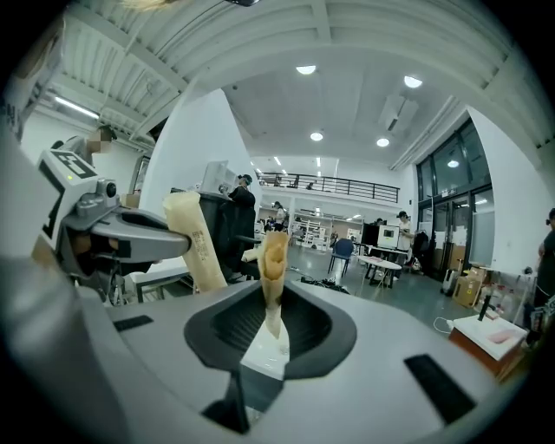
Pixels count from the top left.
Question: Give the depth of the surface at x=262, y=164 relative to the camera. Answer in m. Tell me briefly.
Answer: Roughly 8.12 meters.

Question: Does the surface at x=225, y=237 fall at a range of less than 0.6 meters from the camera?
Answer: no

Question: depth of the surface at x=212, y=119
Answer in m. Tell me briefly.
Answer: Roughly 2.23 meters.

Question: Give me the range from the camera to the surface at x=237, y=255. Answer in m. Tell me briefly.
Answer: About 1.08 meters.

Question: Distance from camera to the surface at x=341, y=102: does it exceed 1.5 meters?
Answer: yes

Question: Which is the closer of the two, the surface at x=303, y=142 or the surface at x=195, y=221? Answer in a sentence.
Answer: The surface at x=195, y=221 is nearer.

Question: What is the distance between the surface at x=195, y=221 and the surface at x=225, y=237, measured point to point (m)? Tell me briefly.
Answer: Around 1.27 meters, point to point.

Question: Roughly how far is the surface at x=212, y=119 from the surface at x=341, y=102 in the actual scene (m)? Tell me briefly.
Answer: About 4.73 meters apart.

